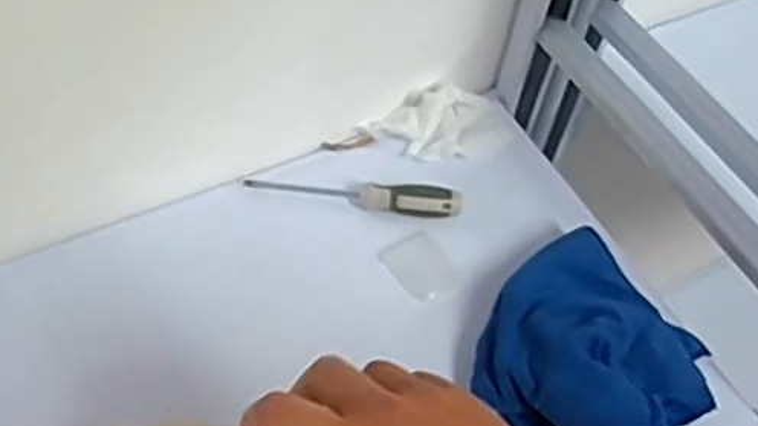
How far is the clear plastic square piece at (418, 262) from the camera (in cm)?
77.4
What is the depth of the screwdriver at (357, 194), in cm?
79.2
